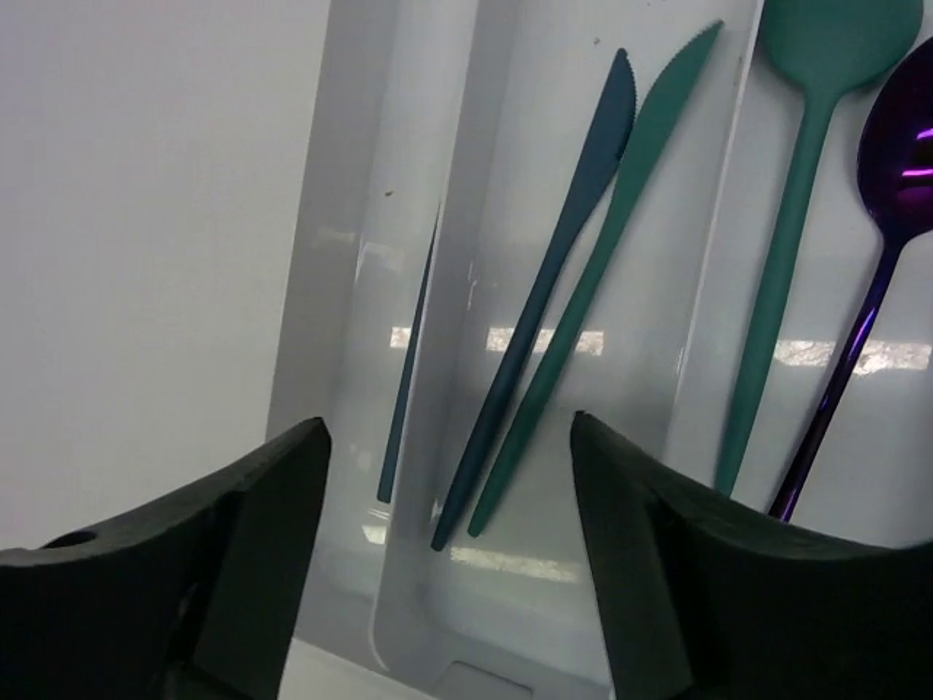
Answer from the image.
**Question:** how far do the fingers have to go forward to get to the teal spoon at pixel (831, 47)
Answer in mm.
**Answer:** 97 mm

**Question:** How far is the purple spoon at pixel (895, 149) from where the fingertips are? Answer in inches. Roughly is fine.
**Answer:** 6 in

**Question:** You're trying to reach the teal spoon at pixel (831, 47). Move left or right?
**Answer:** Right

